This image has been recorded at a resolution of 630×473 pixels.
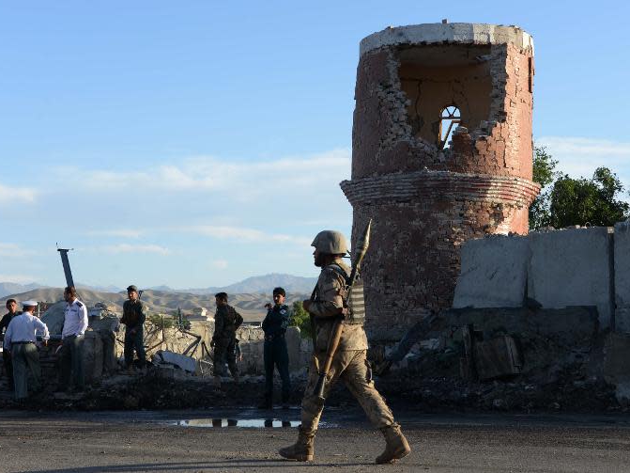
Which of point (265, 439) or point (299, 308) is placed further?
point (299, 308)

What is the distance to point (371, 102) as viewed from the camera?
20.7 m

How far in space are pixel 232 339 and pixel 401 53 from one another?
732 centimetres

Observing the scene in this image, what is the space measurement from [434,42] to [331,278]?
12299 millimetres

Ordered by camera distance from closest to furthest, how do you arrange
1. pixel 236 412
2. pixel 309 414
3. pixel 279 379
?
pixel 309 414
pixel 236 412
pixel 279 379

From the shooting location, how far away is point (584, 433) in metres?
10.7

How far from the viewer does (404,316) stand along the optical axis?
786 inches

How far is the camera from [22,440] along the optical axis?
427 inches

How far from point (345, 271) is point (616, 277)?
789 cm

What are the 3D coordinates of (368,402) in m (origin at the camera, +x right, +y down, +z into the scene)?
(0.42, 1.30, 8.50)

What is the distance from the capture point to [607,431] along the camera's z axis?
35.7 ft

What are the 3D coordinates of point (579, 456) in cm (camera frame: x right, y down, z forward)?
(215, 179, 884)

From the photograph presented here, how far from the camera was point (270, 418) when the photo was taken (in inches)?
519

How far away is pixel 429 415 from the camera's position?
13.3 metres

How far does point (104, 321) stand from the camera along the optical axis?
2317 centimetres

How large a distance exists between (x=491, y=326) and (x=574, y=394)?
98.2 inches

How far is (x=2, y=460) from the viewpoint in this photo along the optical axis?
9.07 meters

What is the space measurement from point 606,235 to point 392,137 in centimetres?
570

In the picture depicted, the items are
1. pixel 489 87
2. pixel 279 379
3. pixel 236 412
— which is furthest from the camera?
pixel 489 87

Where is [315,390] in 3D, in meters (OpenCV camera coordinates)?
(0.01, 1.21, 8.55)

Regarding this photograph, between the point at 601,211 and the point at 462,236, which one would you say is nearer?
the point at 462,236

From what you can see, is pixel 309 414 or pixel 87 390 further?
pixel 87 390

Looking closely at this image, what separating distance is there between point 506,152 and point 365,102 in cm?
284
